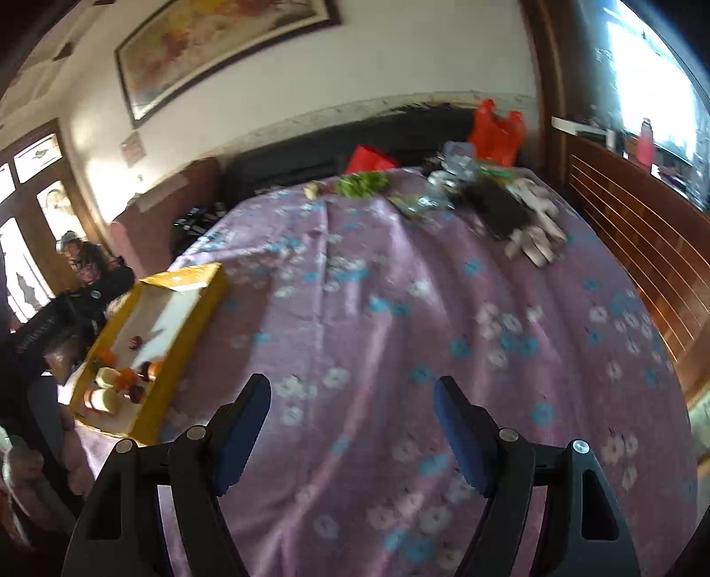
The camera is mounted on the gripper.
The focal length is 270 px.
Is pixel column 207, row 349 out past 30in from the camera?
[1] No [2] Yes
1
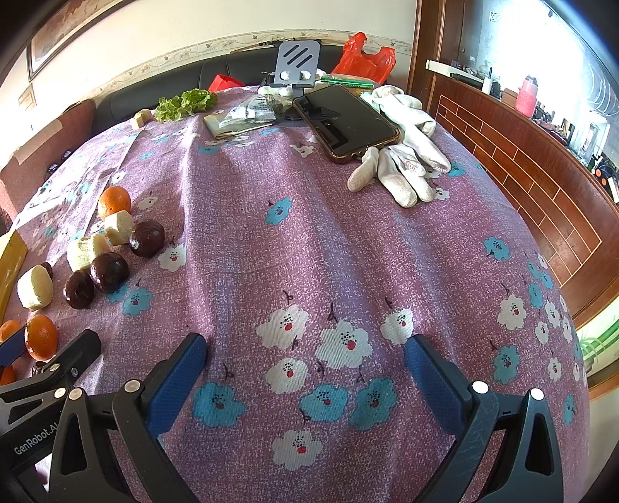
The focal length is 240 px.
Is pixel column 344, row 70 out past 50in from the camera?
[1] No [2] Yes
1
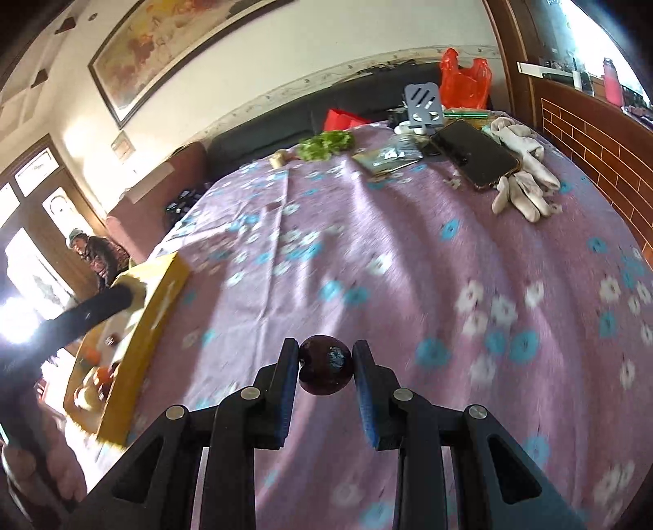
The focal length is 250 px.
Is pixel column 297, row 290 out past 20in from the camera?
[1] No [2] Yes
1
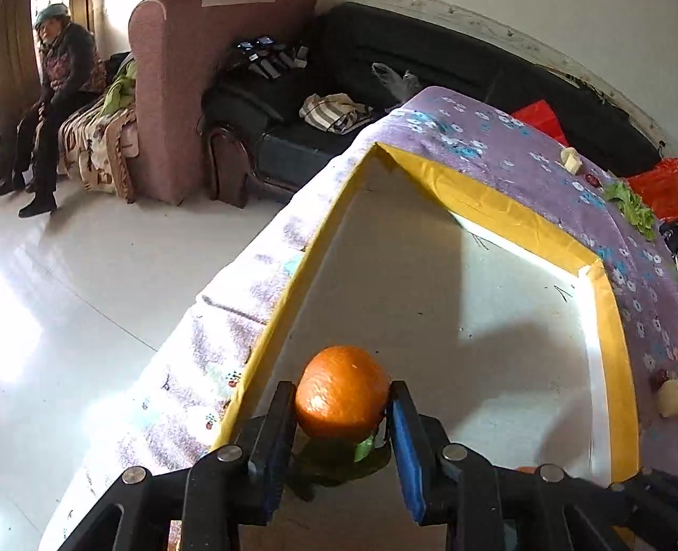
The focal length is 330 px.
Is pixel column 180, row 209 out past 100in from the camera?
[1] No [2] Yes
1
